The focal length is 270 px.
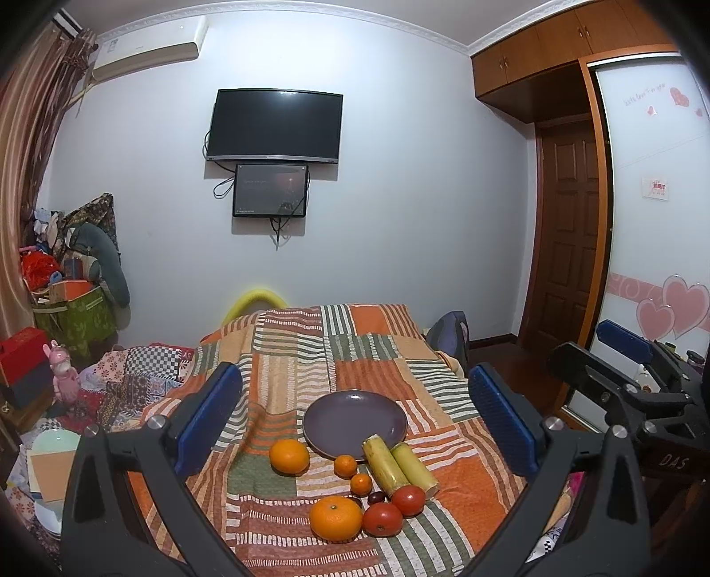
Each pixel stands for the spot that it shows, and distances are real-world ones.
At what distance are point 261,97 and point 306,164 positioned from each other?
1.597 ft

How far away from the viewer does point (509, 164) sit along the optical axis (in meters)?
1.817

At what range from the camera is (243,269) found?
143.1 cm

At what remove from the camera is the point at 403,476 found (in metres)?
0.319

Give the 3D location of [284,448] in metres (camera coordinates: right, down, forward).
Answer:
(-0.112, 0.252, 0.359)

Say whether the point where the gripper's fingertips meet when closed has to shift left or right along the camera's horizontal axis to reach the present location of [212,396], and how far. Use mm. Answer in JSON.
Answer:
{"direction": "left", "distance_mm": 53}

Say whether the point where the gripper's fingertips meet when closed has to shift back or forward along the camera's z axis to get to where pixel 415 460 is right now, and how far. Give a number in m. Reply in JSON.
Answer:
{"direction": "forward", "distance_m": 0.218}

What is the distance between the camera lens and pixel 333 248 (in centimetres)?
156.0

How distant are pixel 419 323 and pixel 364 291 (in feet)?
1.597

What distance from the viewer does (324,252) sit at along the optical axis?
1550 millimetres

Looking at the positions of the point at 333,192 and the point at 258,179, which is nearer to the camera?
the point at 258,179

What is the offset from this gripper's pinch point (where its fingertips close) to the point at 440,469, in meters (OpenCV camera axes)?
(0.134, 0.256, 0.217)

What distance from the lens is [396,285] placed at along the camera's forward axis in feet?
5.709

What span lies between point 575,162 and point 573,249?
2.281ft

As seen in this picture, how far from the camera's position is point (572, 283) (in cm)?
159.6

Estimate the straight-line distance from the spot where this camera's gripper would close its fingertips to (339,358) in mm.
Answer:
596

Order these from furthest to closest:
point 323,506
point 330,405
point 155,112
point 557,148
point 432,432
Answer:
point 557,148 > point 155,112 > point 330,405 > point 432,432 > point 323,506

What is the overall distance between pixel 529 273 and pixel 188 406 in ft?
8.192

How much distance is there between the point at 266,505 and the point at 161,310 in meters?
1.475

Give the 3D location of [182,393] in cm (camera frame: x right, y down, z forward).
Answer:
(-39.3, 23.9, 48.9)

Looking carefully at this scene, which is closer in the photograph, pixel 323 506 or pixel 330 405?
pixel 323 506

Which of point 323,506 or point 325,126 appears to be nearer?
point 323,506

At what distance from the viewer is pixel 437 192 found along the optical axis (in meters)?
1.677

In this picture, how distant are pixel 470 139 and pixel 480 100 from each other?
406 millimetres

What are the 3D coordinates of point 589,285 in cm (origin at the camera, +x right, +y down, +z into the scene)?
(168.3, -0.7, 143.2)

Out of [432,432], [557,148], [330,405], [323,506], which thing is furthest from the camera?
[557,148]

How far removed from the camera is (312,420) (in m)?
0.465
